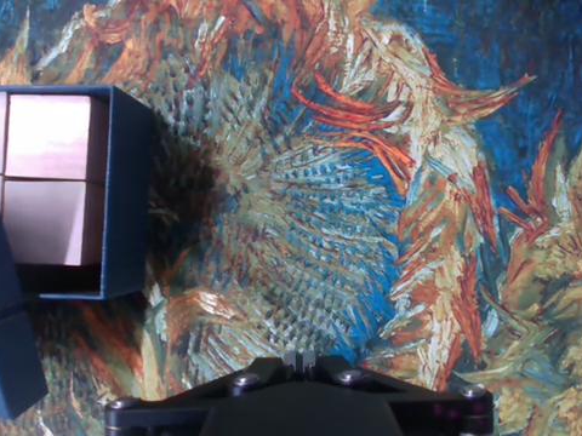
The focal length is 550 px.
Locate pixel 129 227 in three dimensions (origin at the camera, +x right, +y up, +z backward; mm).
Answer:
(-119, -7, -409)

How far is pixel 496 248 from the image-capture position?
1.356 ft

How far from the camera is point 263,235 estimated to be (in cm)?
43.5

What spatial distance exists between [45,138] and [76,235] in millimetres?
74

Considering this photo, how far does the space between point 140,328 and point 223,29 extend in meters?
0.25

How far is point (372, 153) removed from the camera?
0.43m

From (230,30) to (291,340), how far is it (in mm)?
253

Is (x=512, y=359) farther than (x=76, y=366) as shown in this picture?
No

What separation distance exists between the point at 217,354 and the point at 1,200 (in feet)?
0.63

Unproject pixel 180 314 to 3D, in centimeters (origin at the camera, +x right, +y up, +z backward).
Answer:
(-8.8, -7.7, -44.0)

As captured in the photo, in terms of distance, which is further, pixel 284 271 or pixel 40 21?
pixel 40 21

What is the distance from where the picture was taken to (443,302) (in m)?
0.42

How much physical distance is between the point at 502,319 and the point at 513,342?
1.9 cm

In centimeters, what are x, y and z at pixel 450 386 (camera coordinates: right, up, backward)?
(12.1, -12.8, -41.3)

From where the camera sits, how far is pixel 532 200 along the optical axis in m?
0.41

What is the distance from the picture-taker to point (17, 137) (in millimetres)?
398

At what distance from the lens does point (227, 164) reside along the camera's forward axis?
44.2 cm

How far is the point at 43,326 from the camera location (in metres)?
0.45

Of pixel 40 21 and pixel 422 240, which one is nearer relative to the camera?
pixel 422 240

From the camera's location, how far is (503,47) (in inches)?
16.49

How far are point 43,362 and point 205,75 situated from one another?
0.27 metres
